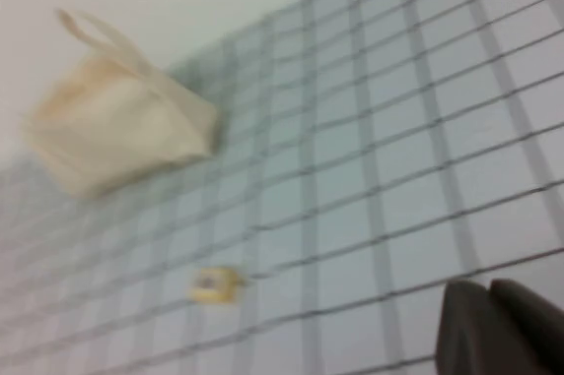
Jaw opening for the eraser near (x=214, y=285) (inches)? 1 in
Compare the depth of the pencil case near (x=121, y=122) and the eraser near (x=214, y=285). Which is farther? the pencil case
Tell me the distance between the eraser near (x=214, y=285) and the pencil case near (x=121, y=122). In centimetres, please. 20 cm
